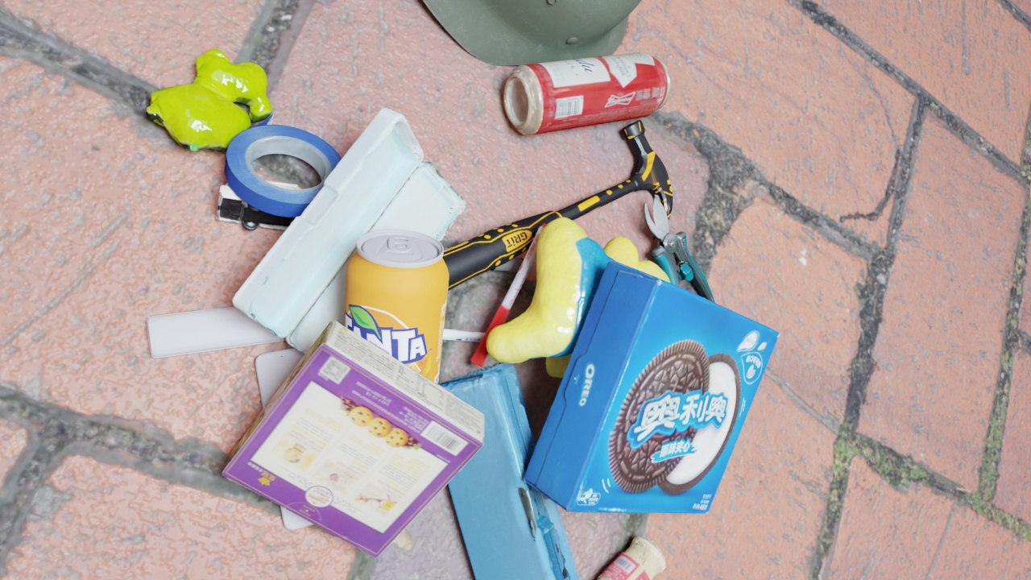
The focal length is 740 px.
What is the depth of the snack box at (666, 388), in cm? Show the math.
Edges: (674, 284), (583, 512)
Real size across the line of sight ≈ 21.9 cm
Apparent size = √((674 − 583)² + (512 − 284)²) = 245 px
Distance = focal length × real size / apparent size = 740 × 21.9 / 245 = 66.1 cm
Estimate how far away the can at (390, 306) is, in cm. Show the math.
Edges: (421, 233), (421, 375)
Real size across the line of sight ≈ 11.4 cm
Apparent size = 375 − 233 = 142 px
Distance = focal length × real size / apparent size = 740 × 11.4 / 142 = 59.4 cm
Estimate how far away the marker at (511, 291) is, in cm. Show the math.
Edges: (543, 228), (474, 365)
Real size across the line of sight ≈ 13.9 cm
Apparent size = √((543 − 474)² + (365 − 228)²) = 153 px
Distance = focal length × real size / apparent size = 740 × 13.9 / 153 = 67.2 cm
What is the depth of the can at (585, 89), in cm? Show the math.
Edges: (502, 103), (669, 82)
Real size across the line of sight ≈ 17.0 cm
Apparent size = √((669 − 502)² + (103 − 82)²) = 168 px
Distance = focal length × real size / apparent size = 740 × 17.0 / 168 = 74.9 cm
